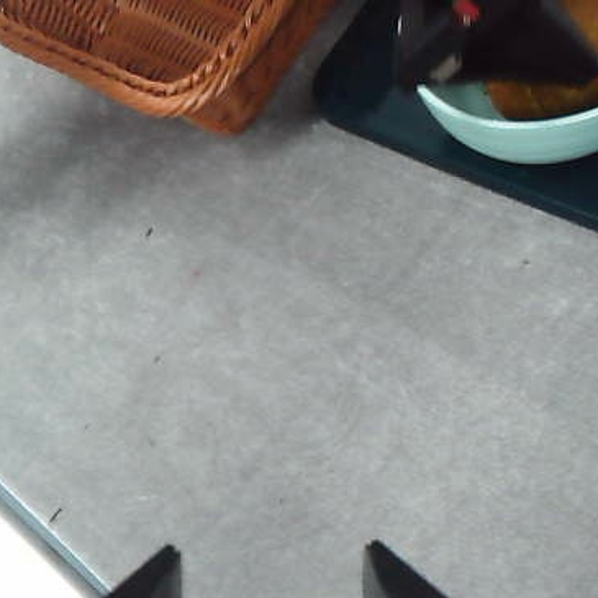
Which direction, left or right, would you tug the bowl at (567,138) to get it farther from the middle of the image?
right
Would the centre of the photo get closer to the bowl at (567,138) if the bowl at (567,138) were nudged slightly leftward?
yes
